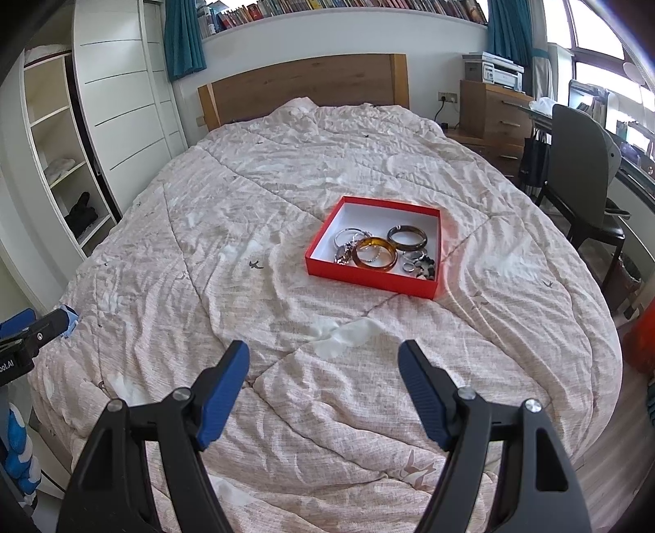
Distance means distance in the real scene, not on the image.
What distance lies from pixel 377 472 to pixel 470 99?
209.7 cm

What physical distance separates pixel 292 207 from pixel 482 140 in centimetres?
157.5

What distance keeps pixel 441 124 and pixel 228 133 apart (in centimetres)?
154.9

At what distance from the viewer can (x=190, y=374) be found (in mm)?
308

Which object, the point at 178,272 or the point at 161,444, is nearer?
the point at 161,444

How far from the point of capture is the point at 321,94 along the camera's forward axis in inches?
57.42

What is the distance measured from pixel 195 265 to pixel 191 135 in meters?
1.915

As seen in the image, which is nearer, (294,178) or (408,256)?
(408,256)

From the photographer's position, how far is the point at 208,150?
3.798 feet

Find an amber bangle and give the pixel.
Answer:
[375, 253]

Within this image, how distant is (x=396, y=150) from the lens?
84.5 cm

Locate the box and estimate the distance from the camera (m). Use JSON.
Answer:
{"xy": [371, 282], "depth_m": 0.366}

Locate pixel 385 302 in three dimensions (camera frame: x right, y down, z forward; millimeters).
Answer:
(87, 38, 352)

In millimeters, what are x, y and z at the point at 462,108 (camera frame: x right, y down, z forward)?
(1081, -1312, 1416)

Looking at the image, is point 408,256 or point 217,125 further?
point 217,125

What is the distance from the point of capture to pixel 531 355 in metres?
0.236

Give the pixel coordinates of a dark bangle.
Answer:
(407,238)

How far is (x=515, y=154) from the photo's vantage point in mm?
1296

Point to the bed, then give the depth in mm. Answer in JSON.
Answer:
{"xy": [287, 197], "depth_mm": 612}

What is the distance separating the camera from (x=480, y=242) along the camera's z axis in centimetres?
40.5

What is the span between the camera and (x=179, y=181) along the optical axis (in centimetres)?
90.6
